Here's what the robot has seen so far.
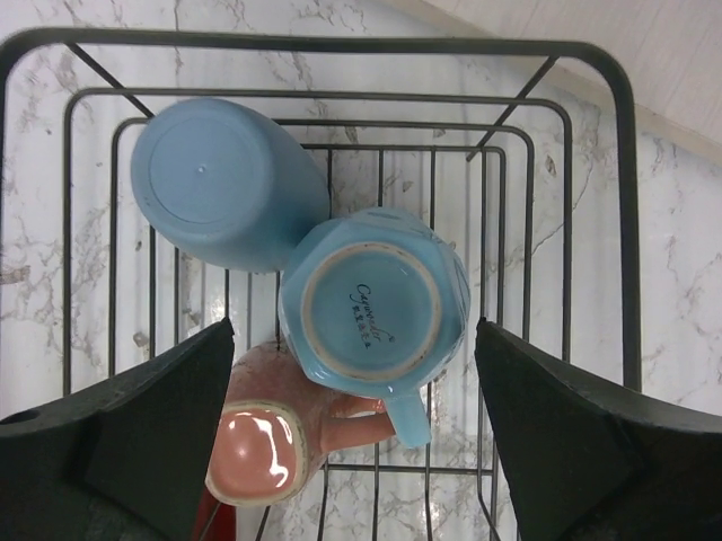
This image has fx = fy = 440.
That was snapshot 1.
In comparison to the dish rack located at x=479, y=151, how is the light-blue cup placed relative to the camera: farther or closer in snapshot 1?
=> closer
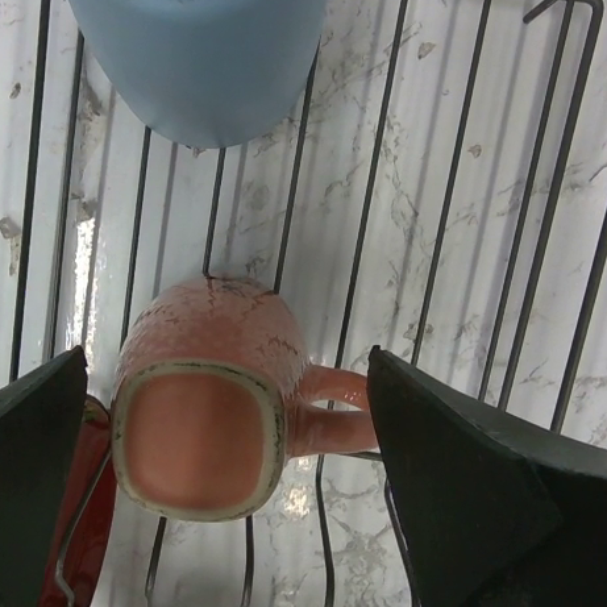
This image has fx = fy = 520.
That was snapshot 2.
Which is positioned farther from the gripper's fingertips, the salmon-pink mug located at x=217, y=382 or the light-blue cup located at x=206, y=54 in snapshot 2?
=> the light-blue cup
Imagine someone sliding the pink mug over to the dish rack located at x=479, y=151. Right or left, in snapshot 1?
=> right
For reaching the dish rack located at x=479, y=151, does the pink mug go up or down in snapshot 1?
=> up
